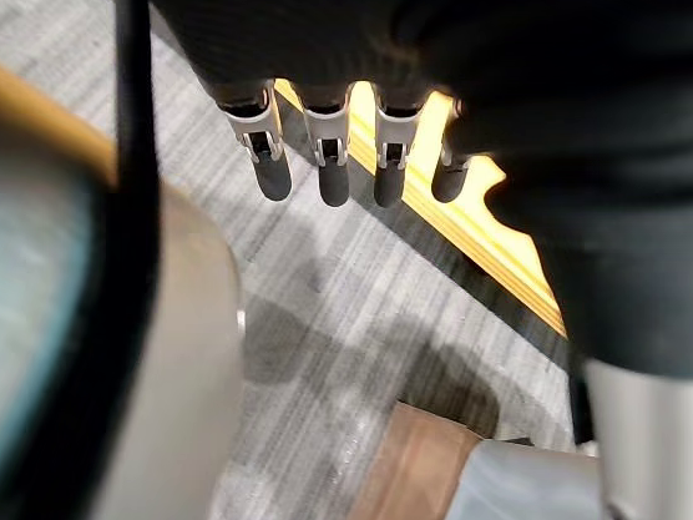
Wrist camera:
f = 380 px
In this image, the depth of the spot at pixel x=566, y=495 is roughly 36.5 cm.
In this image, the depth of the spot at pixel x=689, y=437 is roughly 4.9 cm.
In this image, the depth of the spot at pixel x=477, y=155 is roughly 6.5 cm.
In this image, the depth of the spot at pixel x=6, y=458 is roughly 6.1 cm.
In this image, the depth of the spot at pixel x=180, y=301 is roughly 8.1 cm.
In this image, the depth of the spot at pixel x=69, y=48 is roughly 51.7 cm.
